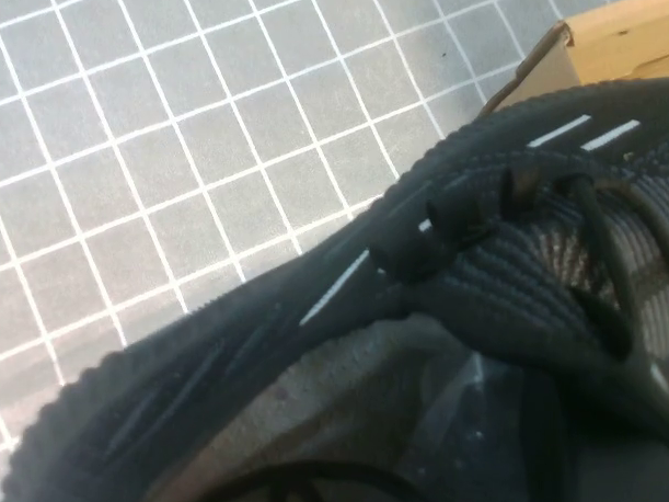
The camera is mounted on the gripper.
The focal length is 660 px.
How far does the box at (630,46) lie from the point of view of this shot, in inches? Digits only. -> 14.9
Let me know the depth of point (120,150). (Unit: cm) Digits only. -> 40.9
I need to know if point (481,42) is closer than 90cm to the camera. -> Yep
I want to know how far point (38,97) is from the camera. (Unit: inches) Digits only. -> 16.1
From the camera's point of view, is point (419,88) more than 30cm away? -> Yep
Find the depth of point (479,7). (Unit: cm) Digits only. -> 45.9
